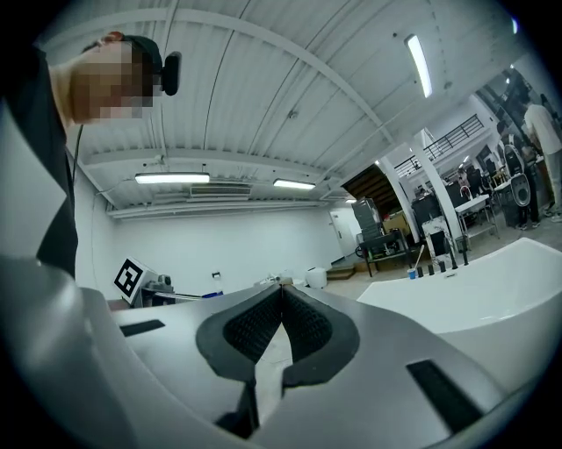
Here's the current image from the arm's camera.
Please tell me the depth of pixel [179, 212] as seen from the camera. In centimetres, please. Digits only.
270.0
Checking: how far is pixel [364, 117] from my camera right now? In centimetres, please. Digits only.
182.9
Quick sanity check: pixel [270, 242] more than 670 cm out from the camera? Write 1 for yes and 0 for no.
0
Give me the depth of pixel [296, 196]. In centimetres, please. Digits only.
458.2
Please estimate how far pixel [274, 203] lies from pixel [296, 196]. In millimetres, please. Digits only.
1186
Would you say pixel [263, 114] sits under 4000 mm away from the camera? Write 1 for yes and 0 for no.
1
